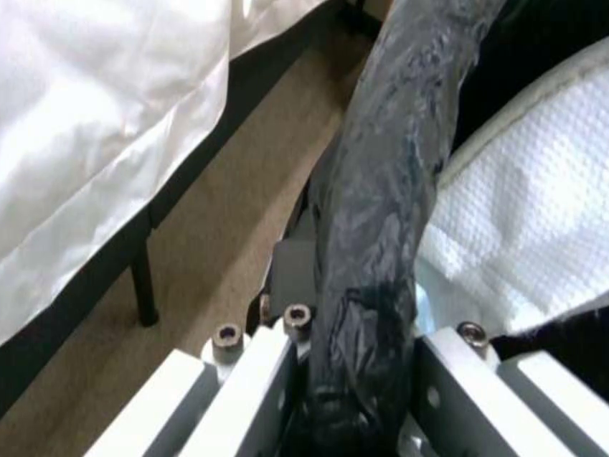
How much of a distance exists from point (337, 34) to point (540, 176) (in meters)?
1.068

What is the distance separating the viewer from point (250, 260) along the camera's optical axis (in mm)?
649

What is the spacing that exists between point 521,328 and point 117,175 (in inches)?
8.92

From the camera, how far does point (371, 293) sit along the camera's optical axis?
7.3cm

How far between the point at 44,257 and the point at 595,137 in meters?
0.267

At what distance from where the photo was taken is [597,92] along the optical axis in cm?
15.3

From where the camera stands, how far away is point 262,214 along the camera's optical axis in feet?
2.324

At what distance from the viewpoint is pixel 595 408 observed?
6.9 cm

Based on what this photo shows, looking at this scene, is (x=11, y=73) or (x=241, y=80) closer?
(x=11, y=73)

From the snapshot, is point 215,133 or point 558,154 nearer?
point 558,154

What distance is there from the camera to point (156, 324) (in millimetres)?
547

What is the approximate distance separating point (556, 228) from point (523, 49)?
0.066 meters

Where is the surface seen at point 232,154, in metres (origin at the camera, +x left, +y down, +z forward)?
(0.159, -0.122, 0.767)

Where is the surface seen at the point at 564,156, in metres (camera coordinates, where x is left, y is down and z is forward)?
(-0.117, -0.024, 0.162)

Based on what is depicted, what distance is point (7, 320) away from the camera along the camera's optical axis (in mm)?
174

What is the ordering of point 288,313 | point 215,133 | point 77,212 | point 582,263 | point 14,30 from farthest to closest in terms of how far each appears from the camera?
1. point 215,133
2. point 77,212
3. point 582,263
4. point 14,30
5. point 288,313

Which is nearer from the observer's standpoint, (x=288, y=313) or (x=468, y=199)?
(x=288, y=313)

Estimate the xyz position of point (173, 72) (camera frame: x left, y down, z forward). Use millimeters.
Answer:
(77, -69, 204)

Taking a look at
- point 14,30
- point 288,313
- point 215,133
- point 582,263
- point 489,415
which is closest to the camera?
point 489,415

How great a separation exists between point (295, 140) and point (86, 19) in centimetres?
69.9

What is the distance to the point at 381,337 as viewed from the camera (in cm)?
7.3

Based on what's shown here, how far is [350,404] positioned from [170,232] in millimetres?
615

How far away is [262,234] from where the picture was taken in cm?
68.3
